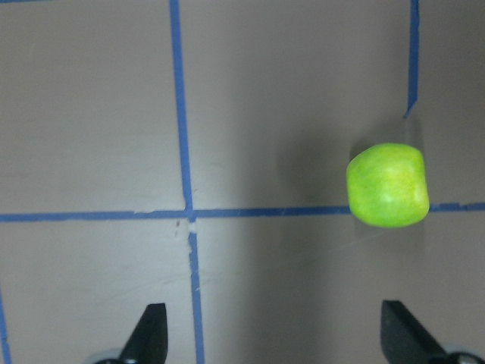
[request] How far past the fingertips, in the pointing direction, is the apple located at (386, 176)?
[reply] 6.6 in.
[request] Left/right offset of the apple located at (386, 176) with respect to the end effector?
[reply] 4.6 in right.
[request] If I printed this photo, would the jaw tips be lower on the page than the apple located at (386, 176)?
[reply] Yes.
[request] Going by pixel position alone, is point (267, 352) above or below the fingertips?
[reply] Below.
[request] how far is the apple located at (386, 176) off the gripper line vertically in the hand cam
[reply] 1.8 in up.
